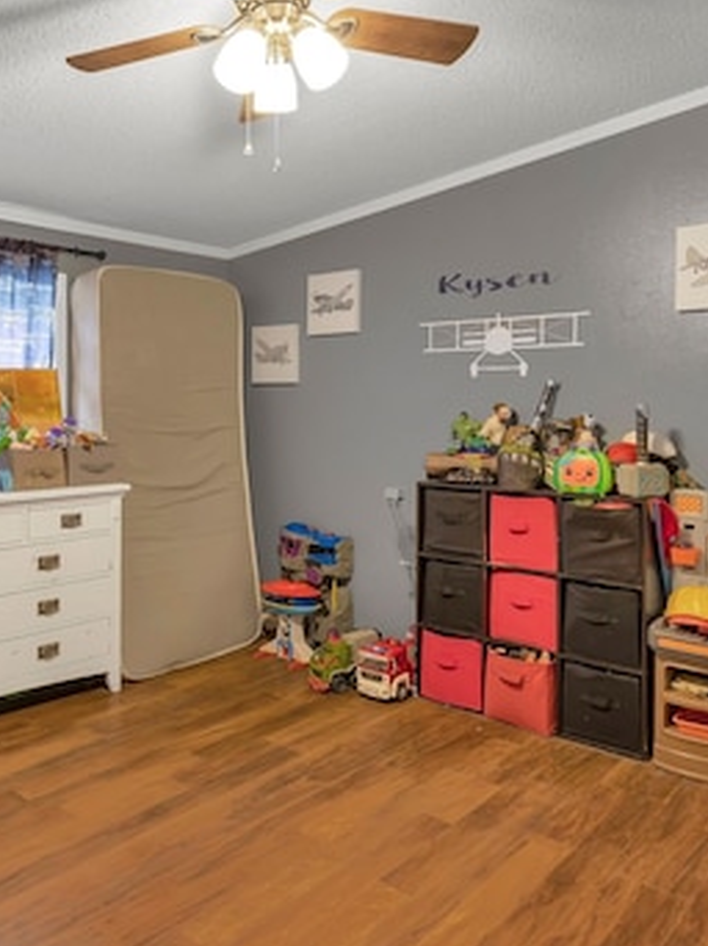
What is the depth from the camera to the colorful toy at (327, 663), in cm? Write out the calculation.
Edges: (330, 634), (330, 692)
Physical size across the line of sight: about 25.4 cm
Size in the image = 692 - 634 = 58 px
Focal length: about 800 px
Distance from the camera = focal length * physical size / size in the image = 800 * 25.4 / 58 = 350.3 cm
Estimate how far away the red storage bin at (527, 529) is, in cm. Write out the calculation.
Edges: (522, 494), (522, 570)
Physical size across the line of sight: about 30.1 cm
Size in the image = 570 - 494 = 76 px
Distance from the camera = focal length * physical size / size in the image = 800 * 30.1 / 76 = 316.8 cm
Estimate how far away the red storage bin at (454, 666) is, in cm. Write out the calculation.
Edges: (450, 635), (450, 706)
Physical size across the line of sight: about 30.0 cm
Size in the image = 706 - 635 = 71 px
Distance from the camera = focal length * physical size / size in the image = 800 * 30.0 / 71 = 338.0 cm
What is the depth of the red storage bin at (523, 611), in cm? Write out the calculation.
Edges: (524, 572), (524, 647)
Physical size across the line of sight: about 29.8 cm
Size in the image = 647 - 572 = 75 px
Distance from the camera = focal length * physical size / size in the image = 800 * 29.8 / 75 = 317.9 cm
